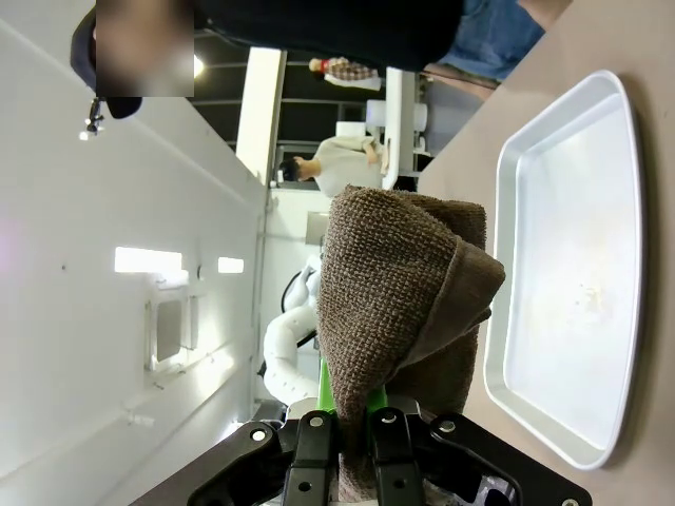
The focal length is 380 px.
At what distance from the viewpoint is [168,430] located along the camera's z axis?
2.974 meters

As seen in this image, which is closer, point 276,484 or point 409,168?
point 276,484

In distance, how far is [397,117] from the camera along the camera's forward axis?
6.554ft

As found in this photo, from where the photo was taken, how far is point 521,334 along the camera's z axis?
18.27 inches

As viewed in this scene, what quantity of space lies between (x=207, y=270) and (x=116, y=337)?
5.561 ft

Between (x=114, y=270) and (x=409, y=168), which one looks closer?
(x=409, y=168)

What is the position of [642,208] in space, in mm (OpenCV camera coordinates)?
(243, -41, 236)

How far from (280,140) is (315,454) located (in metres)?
6.168

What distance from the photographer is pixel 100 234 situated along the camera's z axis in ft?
7.106

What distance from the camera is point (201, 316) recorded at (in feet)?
12.532

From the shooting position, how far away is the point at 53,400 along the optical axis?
162.4 centimetres

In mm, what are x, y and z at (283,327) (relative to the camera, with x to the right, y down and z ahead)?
(-192, 237, 1330)

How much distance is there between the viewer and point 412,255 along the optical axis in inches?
4.34

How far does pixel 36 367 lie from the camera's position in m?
1.527

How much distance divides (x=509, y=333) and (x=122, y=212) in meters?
2.632

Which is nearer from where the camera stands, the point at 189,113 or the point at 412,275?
the point at 412,275

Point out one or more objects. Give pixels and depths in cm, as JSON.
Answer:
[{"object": "bunched brown cloth", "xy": [401, 285], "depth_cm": 10.8}]

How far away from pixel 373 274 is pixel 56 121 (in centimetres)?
231.3
